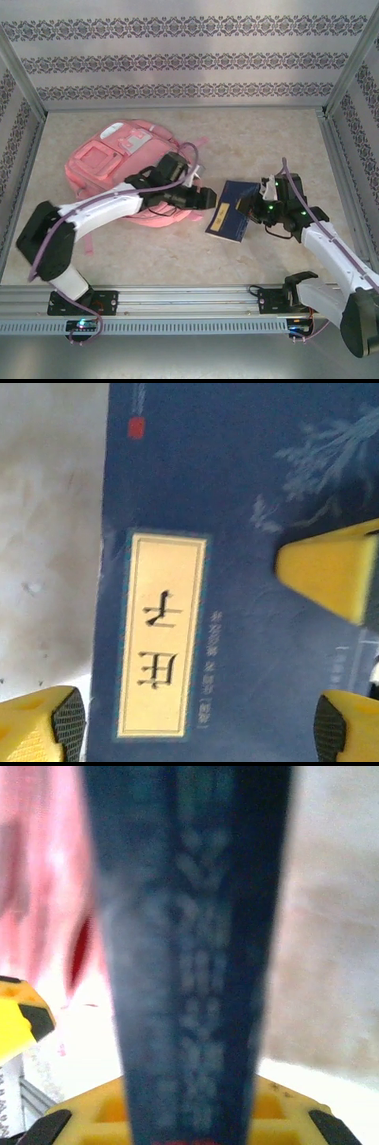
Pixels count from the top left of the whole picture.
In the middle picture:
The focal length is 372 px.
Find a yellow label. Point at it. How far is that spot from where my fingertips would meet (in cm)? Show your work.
Where the fingertips would meet: pixel (206, 706), depth ≈ 9.3 cm
Yellow label: pixel (161, 632), depth ≈ 15.8 cm
Forward = object depth - fingertip depth = 15.8 - 9.3 = 6.5 cm
Right of the fingertips ≈ -1.8 cm
Down from the fingertips ≈ -0.7 cm
Straight-line distance = √(forward² + right² + down²) = √(6.5² + (-1.8)² + (-0.7)²) = 6.8 cm
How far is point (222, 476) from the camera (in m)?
0.151
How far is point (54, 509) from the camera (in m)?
0.219
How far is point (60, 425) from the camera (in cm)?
22.3
